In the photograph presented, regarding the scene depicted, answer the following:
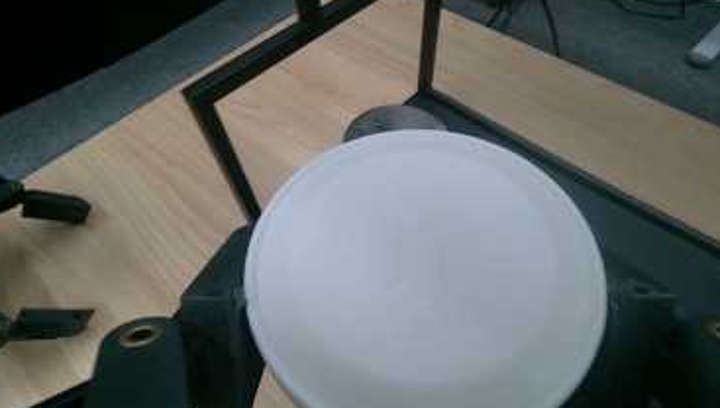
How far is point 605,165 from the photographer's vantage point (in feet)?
1.145

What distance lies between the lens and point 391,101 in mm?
403

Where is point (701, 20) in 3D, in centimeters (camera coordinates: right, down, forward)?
(132.0, -70.9, 165.0)

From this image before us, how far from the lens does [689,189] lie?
0.333 meters

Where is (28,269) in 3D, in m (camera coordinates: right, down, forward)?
(-0.241, 0.048, 0.308)

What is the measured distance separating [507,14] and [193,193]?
1742 millimetres

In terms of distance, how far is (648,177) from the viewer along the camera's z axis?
0.341 meters

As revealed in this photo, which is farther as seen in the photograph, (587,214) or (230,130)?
(230,130)

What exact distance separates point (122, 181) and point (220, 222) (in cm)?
10.1

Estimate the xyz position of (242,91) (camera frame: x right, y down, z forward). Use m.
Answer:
(-0.114, -0.109, 0.416)

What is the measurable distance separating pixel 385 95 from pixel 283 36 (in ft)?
0.627

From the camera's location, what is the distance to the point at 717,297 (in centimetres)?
26.7

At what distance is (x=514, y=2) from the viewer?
1778mm

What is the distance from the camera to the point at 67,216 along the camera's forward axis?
31.9 centimetres

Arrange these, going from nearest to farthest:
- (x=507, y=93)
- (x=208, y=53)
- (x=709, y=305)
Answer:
1. (x=709, y=305)
2. (x=507, y=93)
3. (x=208, y=53)

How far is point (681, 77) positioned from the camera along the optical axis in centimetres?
145.6

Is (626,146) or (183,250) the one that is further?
(626,146)

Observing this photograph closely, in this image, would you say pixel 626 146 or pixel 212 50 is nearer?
pixel 626 146

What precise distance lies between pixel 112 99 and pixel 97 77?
14.5cm

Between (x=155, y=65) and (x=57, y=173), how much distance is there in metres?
1.239

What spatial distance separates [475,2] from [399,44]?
5.163 ft

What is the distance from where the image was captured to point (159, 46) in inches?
59.36

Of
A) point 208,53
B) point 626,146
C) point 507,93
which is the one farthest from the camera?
point 208,53
